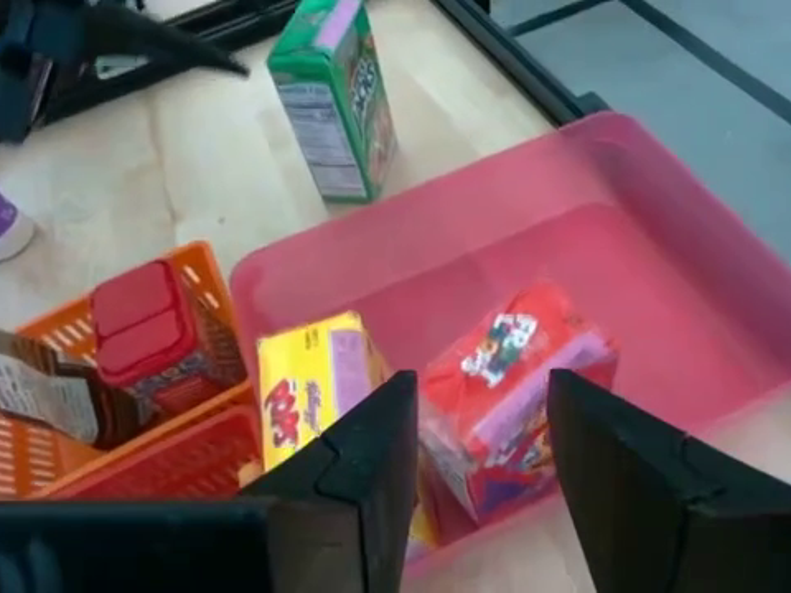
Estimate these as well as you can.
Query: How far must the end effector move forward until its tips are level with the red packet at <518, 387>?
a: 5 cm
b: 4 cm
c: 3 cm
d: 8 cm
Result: a
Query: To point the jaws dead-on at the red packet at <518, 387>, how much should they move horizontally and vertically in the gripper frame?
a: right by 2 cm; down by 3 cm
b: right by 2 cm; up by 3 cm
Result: a
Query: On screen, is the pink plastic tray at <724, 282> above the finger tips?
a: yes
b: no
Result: a
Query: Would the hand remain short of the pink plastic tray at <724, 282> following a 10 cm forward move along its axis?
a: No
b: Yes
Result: b
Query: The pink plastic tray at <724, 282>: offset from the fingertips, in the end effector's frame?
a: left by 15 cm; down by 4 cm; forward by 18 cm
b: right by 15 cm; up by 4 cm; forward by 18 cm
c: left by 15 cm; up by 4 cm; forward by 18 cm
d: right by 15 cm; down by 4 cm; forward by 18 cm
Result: d
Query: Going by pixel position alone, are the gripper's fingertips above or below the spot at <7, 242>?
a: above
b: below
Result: b
